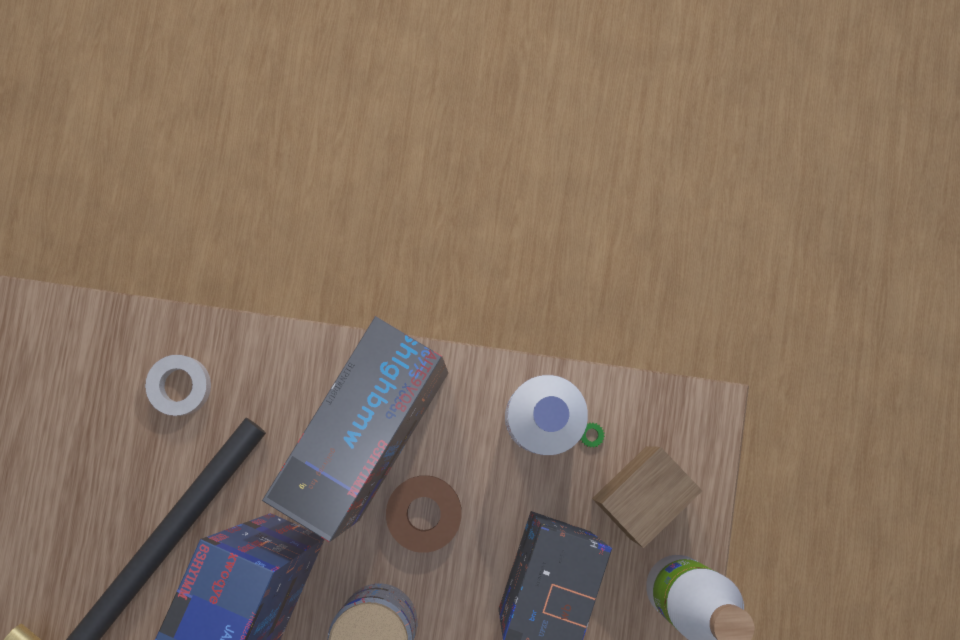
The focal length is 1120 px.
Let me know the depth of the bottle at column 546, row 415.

93.0 cm

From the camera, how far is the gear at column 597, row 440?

106.6 cm

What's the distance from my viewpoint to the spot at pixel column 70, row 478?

106.8 cm

